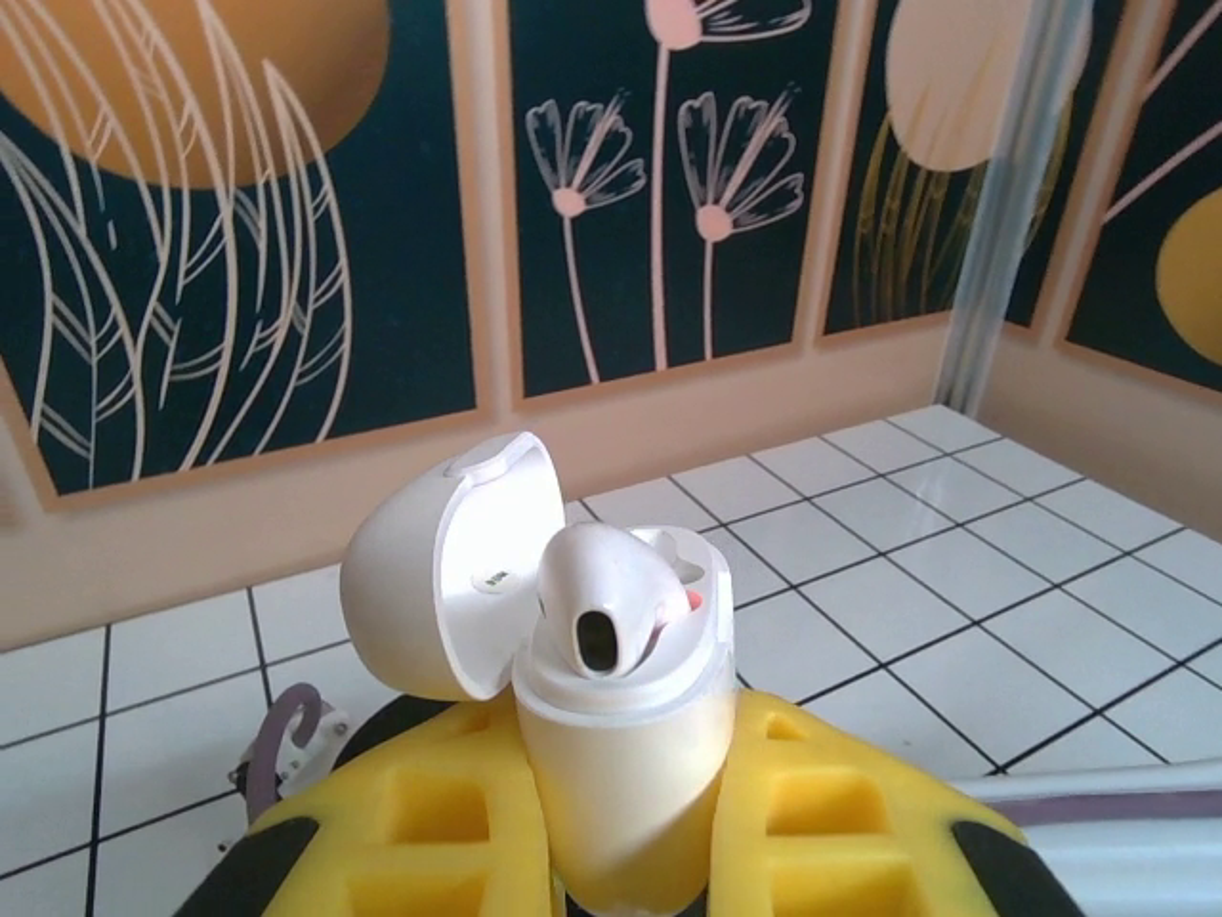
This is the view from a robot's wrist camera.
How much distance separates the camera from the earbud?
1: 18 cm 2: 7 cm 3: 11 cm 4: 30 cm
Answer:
2
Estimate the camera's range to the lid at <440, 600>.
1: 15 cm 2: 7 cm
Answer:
2
